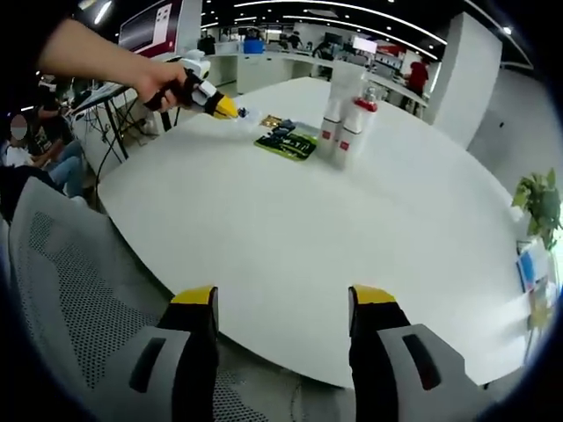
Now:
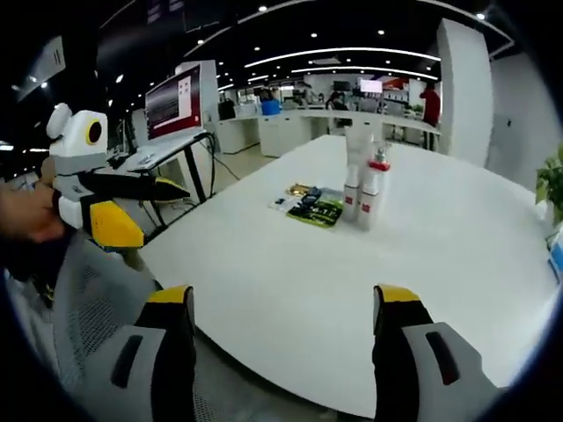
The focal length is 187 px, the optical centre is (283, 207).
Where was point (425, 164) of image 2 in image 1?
[409, 127]
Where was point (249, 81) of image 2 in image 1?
[235, 21]
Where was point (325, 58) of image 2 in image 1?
[322, 9]
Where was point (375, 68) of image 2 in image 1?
[373, 30]
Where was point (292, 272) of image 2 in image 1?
[256, 205]
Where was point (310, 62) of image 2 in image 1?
[304, 11]
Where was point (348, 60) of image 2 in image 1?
[347, 16]
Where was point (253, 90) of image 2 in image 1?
[238, 30]
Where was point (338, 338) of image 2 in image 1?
[304, 286]
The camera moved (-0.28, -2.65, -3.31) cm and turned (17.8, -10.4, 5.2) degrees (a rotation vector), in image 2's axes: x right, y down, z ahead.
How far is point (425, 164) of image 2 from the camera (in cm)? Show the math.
Match in image 1: (409, 127)
Lens distortion: too large to triangulate
Depth by eye ≈ 64.4 cm
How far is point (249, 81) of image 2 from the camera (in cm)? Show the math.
Match in image 1: (235, 21)
Lens distortion: too large to triangulate
Depth by eye ≈ 484.1 cm
